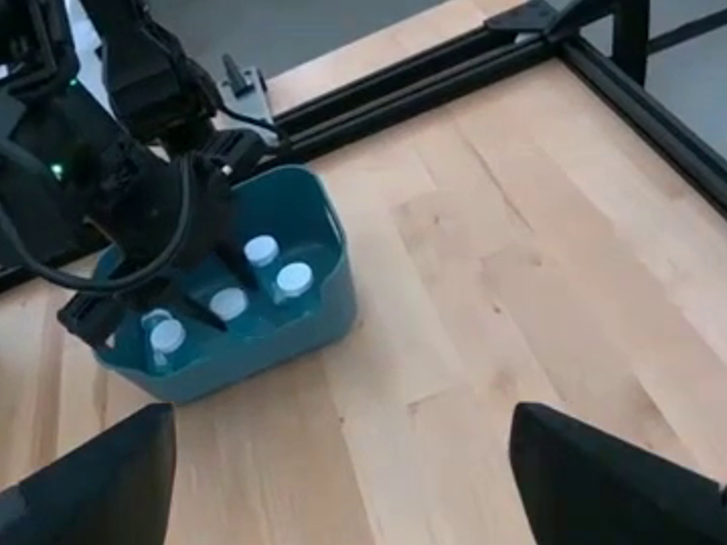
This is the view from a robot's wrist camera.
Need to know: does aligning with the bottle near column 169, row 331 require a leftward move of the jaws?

yes

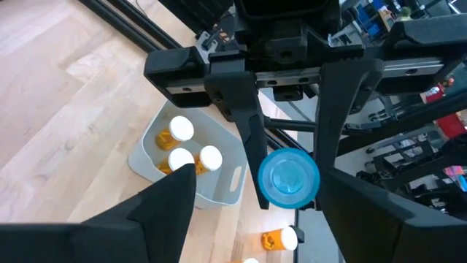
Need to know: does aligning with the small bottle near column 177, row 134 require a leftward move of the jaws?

yes

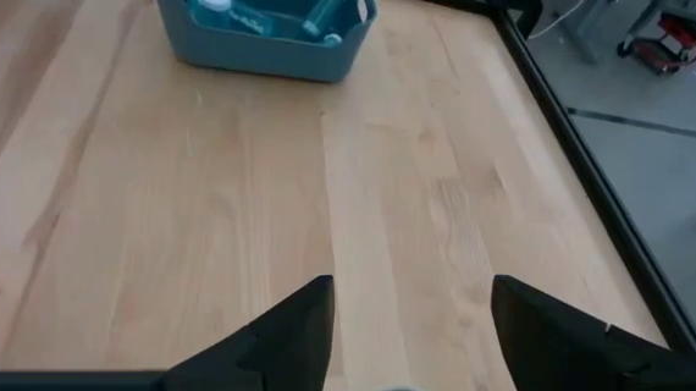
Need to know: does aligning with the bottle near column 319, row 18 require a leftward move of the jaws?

yes

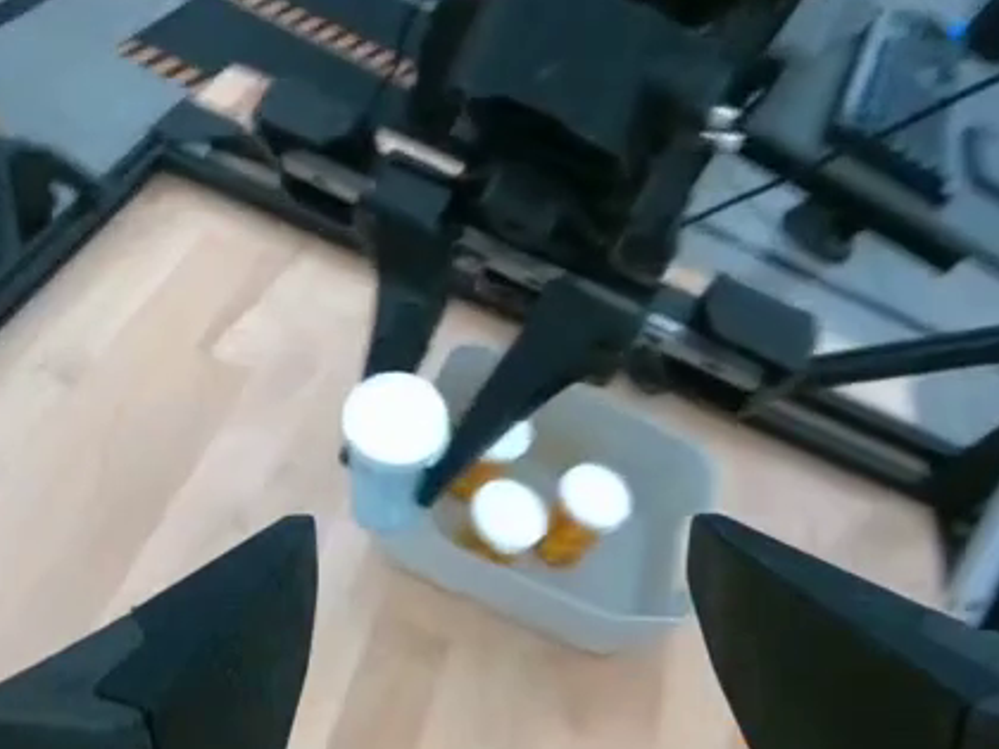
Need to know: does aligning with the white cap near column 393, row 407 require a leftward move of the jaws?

yes

